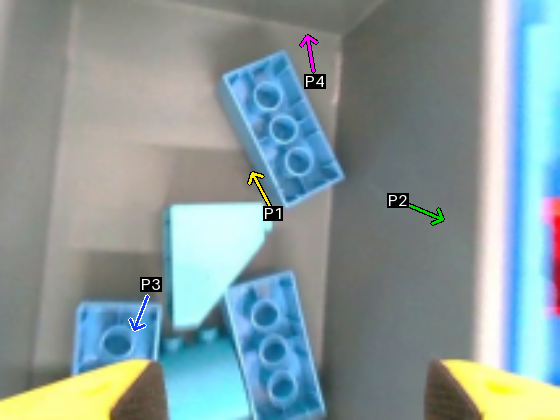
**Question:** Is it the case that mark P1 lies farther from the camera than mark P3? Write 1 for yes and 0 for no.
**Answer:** 1

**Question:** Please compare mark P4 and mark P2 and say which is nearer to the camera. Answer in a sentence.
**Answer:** Of mark P4 and mark P2, the camera is closer to mark P2.

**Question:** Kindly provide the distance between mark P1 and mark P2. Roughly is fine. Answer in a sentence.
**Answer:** Measured in 3D, the distance from mark P1 to mark P2 is 10 cm.

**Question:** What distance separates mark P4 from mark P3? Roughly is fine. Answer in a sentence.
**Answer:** From mark P4 to mark P3 it is 16 cm.

